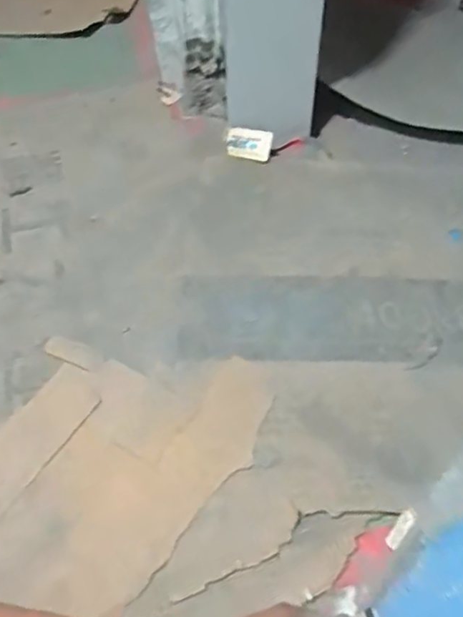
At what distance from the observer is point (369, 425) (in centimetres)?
67.1

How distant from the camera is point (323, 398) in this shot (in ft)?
2.282

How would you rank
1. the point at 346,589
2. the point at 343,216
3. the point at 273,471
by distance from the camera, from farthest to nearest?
the point at 343,216 → the point at 273,471 → the point at 346,589

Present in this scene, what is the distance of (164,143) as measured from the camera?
103.3 centimetres

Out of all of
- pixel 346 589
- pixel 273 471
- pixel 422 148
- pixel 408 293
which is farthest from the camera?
pixel 422 148

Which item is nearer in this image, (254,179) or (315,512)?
(315,512)

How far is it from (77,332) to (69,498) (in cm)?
22.1

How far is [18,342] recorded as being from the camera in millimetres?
756

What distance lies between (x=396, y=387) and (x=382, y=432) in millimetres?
70

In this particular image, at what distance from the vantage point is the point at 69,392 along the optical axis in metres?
0.706

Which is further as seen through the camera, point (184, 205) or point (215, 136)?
point (215, 136)

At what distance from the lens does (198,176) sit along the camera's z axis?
95.9 centimetres

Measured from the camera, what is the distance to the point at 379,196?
924 millimetres

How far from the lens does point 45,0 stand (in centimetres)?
152.1

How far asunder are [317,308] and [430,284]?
174 millimetres

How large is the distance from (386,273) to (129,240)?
385mm

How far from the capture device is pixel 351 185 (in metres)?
0.941

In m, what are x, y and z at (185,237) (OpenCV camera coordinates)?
(-0.070, -0.109, 0.872)

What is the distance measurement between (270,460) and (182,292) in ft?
0.882

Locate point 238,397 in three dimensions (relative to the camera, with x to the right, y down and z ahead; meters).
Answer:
(0.009, 0.106, 0.696)

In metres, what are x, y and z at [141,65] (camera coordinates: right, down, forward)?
(-0.204, -0.550, 1.272)

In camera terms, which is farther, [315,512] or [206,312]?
[206,312]

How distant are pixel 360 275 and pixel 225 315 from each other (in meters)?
0.204
